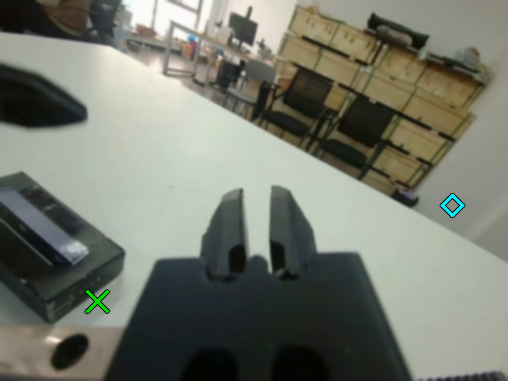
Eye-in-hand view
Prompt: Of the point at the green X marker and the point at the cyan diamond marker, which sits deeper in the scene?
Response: the point at the cyan diamond marker

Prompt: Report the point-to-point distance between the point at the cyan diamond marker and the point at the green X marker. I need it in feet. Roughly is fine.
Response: about 10 feet

